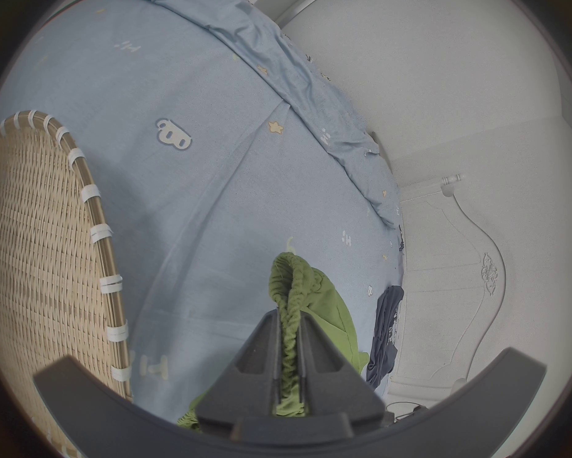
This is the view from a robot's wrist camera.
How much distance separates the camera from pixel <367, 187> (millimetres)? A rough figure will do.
530 millimetres
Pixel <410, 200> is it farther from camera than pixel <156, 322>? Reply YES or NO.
YES
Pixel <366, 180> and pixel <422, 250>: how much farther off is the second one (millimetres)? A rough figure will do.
299 millimetres
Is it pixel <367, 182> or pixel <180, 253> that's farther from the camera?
pixel <367, 182>
